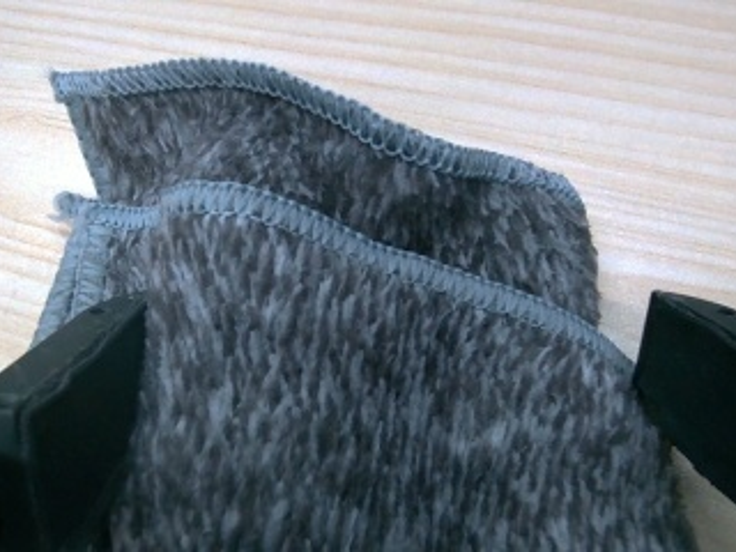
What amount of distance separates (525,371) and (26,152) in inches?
5.27

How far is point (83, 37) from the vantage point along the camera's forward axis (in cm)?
14.8

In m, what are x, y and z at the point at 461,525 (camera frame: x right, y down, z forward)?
(0.013, 0.034, 0.068)

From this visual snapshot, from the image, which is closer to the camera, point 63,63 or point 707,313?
point 707,313

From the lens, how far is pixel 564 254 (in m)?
0.09

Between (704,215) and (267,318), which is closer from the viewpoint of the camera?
(267,318)

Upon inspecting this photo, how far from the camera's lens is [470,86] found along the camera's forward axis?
0.14m

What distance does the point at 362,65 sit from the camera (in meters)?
0.14

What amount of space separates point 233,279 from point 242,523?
0.092 ft

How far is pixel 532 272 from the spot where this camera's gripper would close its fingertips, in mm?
37

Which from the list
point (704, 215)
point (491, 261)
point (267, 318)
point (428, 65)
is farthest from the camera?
point (428, 65)

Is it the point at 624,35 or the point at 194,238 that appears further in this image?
the point at 624,35

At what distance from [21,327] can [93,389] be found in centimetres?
6.4

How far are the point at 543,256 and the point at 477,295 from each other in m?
0.01

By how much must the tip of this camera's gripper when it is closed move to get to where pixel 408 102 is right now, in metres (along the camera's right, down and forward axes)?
(0.005, -0.053, 0.022)

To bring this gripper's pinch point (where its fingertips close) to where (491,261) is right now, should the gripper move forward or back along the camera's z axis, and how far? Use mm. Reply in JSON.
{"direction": "back", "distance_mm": 29}

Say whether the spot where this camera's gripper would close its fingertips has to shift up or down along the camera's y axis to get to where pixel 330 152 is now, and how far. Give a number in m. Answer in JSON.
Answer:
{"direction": "up", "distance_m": 0.025}

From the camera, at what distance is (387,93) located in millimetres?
137

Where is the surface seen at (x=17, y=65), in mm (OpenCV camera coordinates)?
(-103, -62, 143)

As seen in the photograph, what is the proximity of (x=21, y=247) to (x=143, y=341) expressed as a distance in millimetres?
72

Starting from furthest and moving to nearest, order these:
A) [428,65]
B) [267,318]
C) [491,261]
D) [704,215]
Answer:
[428,65] > [704,215] > [491,261] > [267,318]

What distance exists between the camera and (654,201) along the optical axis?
4.75 inches

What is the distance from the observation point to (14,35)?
0.487ft

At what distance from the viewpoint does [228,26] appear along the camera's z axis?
149mm

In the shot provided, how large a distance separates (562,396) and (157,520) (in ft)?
0.19

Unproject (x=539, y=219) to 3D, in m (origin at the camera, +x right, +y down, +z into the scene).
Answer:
(0.029, -0.010, 0.085)

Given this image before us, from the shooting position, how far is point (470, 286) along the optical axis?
0.08 m
